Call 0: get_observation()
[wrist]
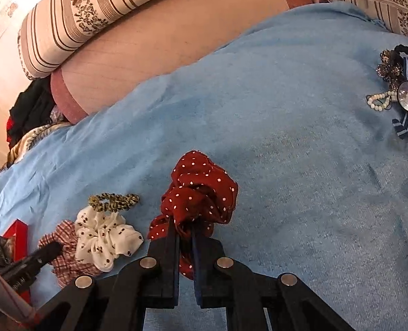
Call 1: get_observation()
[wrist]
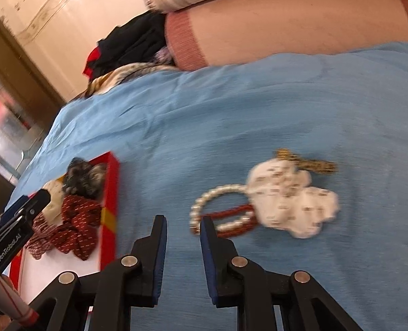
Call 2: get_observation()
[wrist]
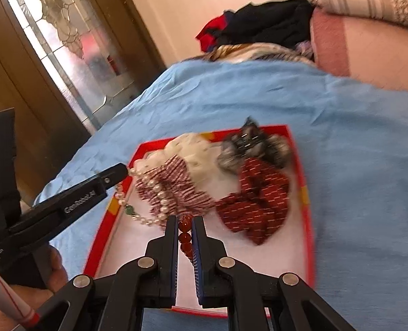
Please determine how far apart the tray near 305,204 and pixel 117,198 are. about 0.267 meters
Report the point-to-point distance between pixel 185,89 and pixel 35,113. about 0.662 meters
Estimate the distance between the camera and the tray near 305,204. about 0.208 meters
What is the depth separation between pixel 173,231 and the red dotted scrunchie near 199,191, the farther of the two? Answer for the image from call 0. about 0.023 meters
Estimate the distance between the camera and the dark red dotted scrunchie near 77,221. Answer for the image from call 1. about 0.237 meters
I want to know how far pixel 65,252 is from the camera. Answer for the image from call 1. about 0.229 meters
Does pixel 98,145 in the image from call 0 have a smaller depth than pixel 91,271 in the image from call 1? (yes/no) no
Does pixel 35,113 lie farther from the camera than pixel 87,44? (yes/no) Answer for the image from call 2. no
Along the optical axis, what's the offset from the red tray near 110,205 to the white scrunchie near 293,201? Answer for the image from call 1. about -0.103 meters
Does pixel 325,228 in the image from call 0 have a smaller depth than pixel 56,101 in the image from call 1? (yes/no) yes
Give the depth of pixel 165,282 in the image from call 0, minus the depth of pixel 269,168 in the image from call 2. -0.171 meters
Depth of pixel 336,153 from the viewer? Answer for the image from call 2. about 0.273 meters
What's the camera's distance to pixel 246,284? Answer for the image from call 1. about 0.065 meters
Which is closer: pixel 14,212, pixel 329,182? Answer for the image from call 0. pixel 329,182
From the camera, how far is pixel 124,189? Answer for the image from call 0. about 0.259 meters
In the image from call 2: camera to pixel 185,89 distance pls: about 0.588 meters
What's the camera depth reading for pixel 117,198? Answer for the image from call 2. about 0.304 meters
